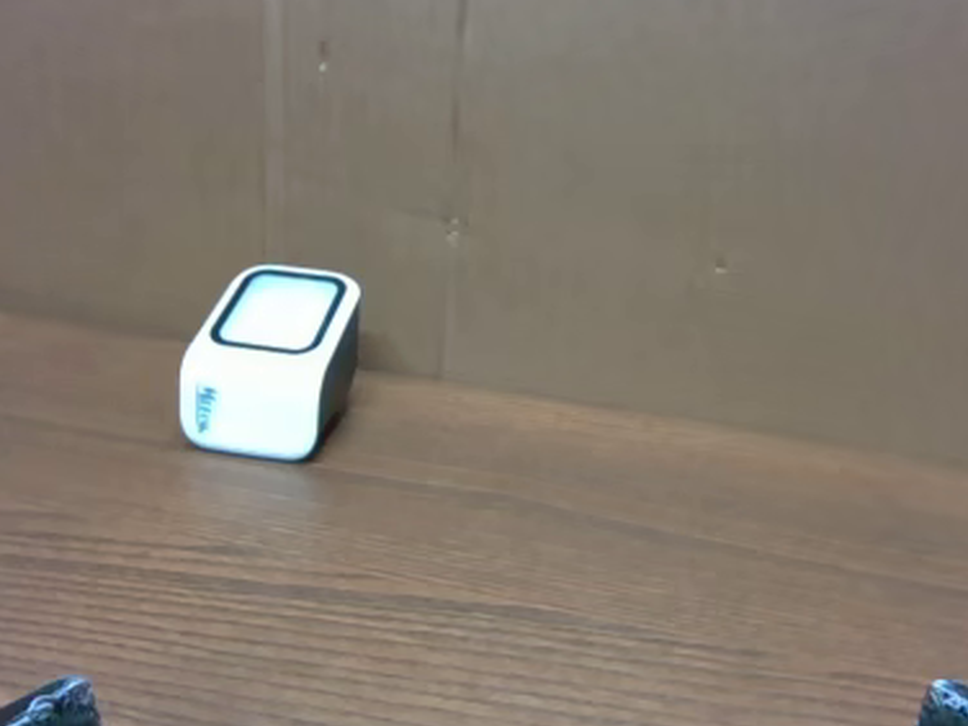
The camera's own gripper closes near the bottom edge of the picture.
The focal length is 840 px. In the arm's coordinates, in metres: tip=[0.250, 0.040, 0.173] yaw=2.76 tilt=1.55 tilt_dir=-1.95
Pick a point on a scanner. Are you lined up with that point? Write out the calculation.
Scanner: at (274, 366)
Spot straight below the gripper: below the image
Error right in the image ≈ -0.129 m
Error up in the image ≈ 0.397 m
Image right, in the arm's axes = (cos(yaw), sin(yaw)) = (cos(2.76), sin(2.76)) = (-0.928, 0.372)
Image up, in the arm's axes = (-sin(yaw), cos(yaw)) = (-0.372, -0.928)
Move = error right · image right + error up · image up = -0.129 · (-0.928, 0.372) + 0.397 · (-0.372, -0.928) = (-0.028, -0.416) m
New position = tip + move = (0.250, 0.040) + (-0.028, -0.416) = (0.222, -0.376) m
Distance to move = √((-0.028)² + (-0.416)²) = 0.417 m
Lined up (within 0.02 m)? 0.417 ≥ 0.02, so no
